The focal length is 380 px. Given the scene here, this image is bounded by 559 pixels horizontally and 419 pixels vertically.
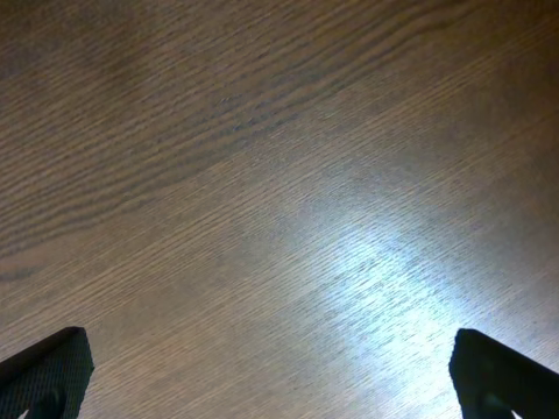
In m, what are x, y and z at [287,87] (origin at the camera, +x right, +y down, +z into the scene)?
(0.004, -0.066, 0.204)

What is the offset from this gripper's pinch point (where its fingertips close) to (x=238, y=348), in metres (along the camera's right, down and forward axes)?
(-0.023, 0.055, 0.147)

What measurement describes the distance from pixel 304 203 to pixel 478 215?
0.398ft

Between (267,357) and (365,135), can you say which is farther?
(267,357)

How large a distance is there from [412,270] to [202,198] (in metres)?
0.147

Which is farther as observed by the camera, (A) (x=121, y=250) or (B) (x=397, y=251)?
(B) (x=397, y=251)

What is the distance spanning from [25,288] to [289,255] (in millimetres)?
150

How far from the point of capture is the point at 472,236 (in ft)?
0.848

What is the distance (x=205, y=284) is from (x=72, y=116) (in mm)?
116

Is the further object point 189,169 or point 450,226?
point 450,226

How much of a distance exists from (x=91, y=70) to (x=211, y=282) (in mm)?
131

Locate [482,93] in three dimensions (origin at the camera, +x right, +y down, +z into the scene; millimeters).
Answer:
(123, -70, 231)

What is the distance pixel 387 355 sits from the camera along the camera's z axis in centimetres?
27.0

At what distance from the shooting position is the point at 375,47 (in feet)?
0.686

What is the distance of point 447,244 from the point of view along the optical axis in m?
0.256

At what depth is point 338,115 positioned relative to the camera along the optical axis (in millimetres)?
215

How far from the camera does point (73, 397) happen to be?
87 millimetres

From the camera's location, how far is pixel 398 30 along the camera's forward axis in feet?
0.688

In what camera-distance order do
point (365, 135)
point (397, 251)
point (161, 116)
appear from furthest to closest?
point (397, 251)
point (365, 135)
point (161, 116)

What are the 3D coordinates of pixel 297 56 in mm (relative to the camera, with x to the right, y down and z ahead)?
(9, -82, 201)

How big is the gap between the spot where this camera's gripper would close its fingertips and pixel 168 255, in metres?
0.135

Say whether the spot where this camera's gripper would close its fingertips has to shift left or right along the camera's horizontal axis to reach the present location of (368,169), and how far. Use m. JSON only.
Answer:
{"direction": "right", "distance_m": 0.056}

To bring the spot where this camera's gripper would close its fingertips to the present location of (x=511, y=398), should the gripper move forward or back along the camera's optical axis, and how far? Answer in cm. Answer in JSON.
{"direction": "back", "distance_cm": 2.2}

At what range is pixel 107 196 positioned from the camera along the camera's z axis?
198 mm

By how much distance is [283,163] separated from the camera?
0.706 ft

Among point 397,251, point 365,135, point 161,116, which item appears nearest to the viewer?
point 161,116

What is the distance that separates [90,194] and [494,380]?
0.191m
